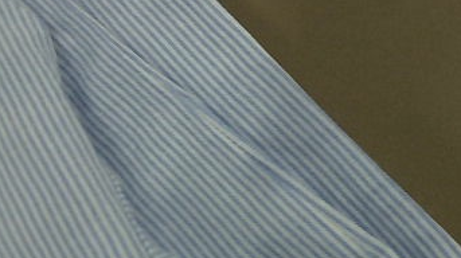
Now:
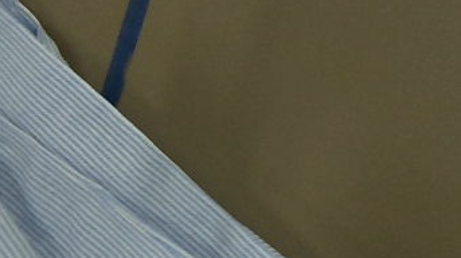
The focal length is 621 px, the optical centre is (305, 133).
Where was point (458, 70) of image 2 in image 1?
out of view
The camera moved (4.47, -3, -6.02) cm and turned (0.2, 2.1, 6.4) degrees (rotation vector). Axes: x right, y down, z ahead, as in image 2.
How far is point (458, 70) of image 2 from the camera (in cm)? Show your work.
In image 1: out of view, so can't triangulate
Estimated depth ≈ 24.9 cm
